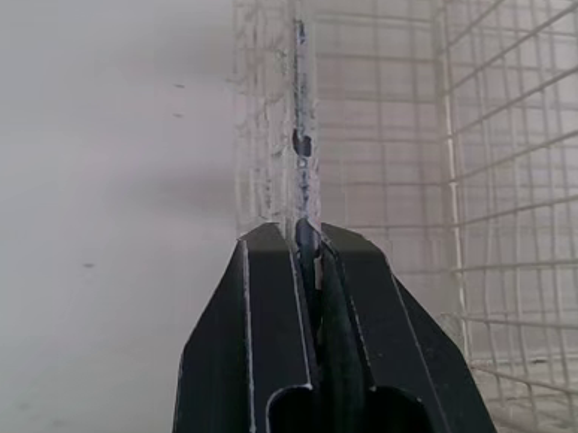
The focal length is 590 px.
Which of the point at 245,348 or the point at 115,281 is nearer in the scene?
the point at 245,348

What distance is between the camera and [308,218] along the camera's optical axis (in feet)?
0.272

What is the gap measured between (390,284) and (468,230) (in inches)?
4.50

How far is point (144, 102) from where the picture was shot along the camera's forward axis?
0.542 feet

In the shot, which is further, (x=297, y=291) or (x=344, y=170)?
(x=344, y=170)

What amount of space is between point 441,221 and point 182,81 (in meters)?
0.087

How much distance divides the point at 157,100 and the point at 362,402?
12.5 centimetres

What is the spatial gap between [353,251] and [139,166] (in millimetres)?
100

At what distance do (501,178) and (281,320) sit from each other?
134mm

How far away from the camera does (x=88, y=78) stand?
163 millimetres

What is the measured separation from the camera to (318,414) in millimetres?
65

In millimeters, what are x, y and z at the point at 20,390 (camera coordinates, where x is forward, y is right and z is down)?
(147, -70, 45)

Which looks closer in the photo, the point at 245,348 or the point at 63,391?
the point at 245,348

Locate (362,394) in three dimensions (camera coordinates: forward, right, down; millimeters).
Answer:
(63, 8, 19)

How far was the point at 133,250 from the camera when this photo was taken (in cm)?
15.9

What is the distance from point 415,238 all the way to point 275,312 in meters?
0.115

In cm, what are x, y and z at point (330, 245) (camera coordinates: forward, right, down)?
(8.0, 0.6, 0.4)

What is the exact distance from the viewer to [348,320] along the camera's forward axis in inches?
2.74

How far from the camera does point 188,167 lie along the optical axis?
165mm

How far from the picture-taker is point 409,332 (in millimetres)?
69

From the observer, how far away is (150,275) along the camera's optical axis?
6.25 inches
